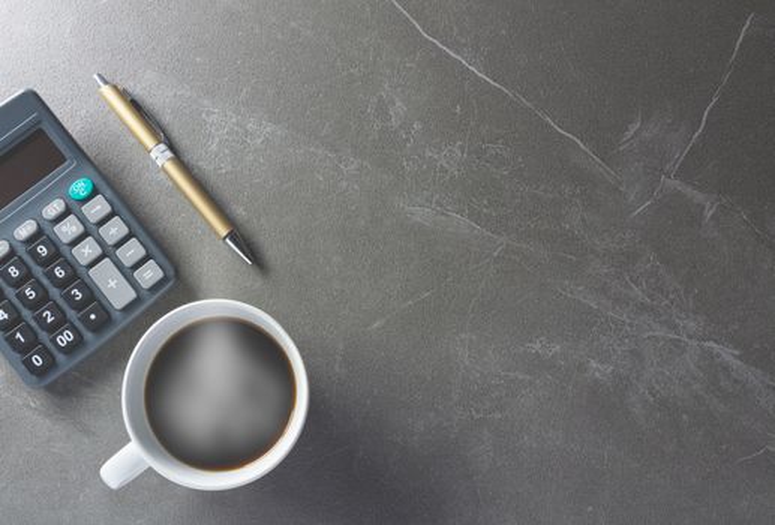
**Measure longest side of the pen barrel located at column 198, row 197.
(a) 0.091m (b) 0.051m (c) 0.016m (d) 0.029m**
b

**Measure longest side of the pen clip located at column 149, row 119.
(a) 0.004m (b) 0.009m (c) 0.021m (d) 0.045m**
d

**Measure longest side of the pen located at column 171, row 164.
(a) 0.134m (b) 0.080m (c) 0.048m (d) 0.029m**
a

**Planning a pinch grasp: is the pen located at column 171, row 164 narrower than the 0.03m finger gap?
(a) No (b) Yes**
b

**From this photo, how wide is the white ceramic mug located at column 138, row 417?
(a) 0.091m (b) 0.146m**
a

**Width of the pen barrel located at column 198, row 197 greater than 0.023m?
(a) Yes (b) No**
b

**The pen clip located at column 149, row 119 width?**
0.004m.

